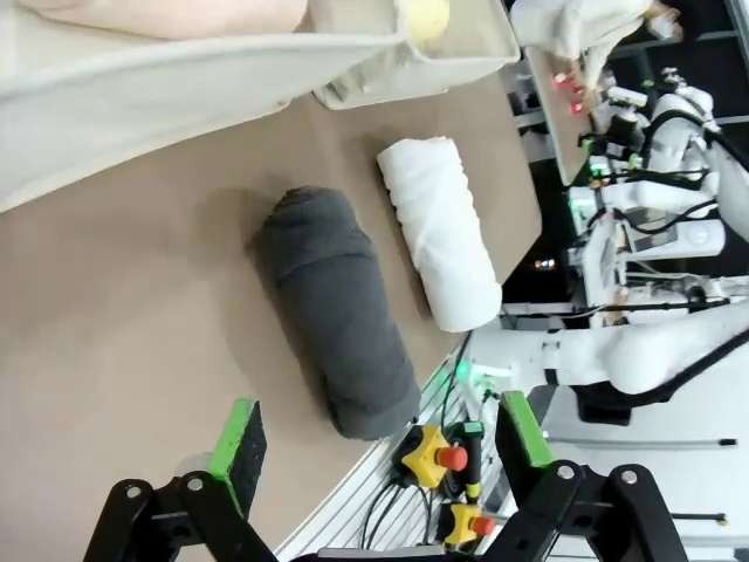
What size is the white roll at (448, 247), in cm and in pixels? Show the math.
Real size ≈ 21.0 cm
Endpoints: (412, 139), (475, 327)
Size in pixels = √((475 − 412)² + (327 − 139)²) = 198 px
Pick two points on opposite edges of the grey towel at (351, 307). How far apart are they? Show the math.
Real size ≈ 6.8 cm
Endpoints: (300, 329), (384, 294)
Size in pixels = √((384 − 300)² + (329 − 294)²) = 91 px
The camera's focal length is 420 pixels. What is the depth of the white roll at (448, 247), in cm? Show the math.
Depth = focal length × real size / size in pixels = 420 × 21.0 / 198 = 44.5 cm
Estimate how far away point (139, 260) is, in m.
0.245
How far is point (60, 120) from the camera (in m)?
0.124
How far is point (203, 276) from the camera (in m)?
0.280
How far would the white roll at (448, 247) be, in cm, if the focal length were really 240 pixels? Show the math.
Depth = focal length × real size / size in pixels = 240 × 21.0 / 198 = 25.5 cm
